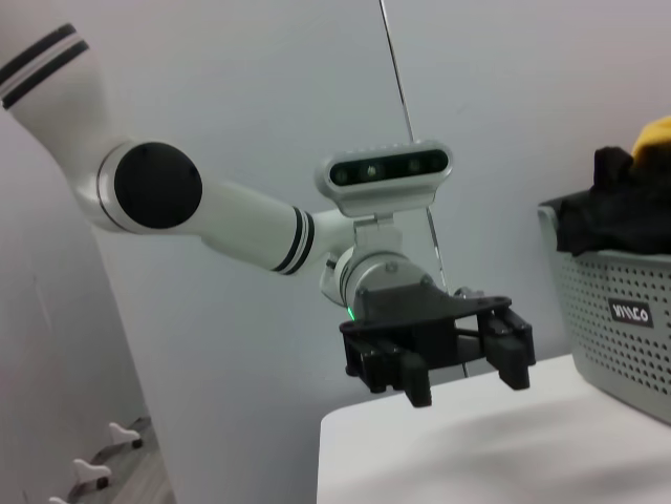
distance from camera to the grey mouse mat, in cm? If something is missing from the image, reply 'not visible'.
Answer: not visible
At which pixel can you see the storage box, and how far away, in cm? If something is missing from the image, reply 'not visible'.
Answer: (x=618, y=315), 55.1 cm
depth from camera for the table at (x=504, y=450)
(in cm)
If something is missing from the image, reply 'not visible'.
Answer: Approximately 57.1 cm.
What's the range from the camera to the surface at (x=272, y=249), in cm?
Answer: That's 51.5 cm.
